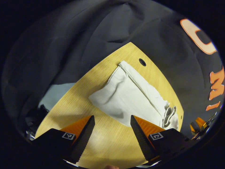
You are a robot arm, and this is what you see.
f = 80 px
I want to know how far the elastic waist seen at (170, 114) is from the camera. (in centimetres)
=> Approximately 30 cm.
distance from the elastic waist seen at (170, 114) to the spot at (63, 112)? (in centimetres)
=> Approximately 49 cm.
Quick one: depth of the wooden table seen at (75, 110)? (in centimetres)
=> Approximately 15 cm.
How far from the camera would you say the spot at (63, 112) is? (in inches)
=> Approximately 5 in.
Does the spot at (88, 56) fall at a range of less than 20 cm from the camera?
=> No.
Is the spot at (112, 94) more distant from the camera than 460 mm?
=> No.
